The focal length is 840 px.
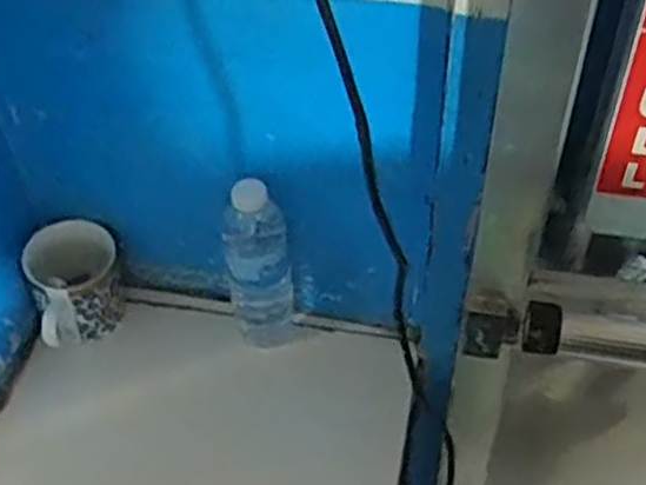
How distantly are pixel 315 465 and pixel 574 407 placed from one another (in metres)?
1.004

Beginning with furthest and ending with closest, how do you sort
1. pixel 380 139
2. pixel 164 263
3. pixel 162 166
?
pixel 164 263
pixel 162 166
pixel 380 139

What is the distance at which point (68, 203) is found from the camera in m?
0.823

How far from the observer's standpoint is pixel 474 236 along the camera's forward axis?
714 mm

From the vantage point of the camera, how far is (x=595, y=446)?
167.9cm

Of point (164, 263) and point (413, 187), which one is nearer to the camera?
point (413, 187)

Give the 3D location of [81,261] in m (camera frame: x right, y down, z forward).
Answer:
(-0.257, 0.021, 0.888)

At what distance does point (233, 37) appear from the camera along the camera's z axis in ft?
2.101

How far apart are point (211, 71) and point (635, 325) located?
1.294ft

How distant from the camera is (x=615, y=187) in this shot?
61.2cm

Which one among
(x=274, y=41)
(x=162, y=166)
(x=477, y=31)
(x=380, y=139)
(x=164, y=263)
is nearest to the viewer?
(x=477, y=31)

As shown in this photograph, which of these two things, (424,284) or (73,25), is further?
(424,284)

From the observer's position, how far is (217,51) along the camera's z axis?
2.154ft

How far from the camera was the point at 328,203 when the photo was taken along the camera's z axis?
76.0 cm

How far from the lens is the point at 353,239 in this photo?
78.6 centimetres

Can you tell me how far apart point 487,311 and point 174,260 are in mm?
334

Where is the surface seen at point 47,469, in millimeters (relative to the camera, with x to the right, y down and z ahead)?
(-254, 209, 772)

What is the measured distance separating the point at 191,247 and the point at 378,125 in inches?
10.54

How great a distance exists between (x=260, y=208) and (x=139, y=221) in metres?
0.159

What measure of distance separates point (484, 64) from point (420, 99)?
2.99 inches

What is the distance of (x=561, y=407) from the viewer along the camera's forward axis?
5.303 feet

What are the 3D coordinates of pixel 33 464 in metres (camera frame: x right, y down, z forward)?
(-0.270, 0.207, 0.781)

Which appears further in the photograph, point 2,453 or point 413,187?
point 2,453
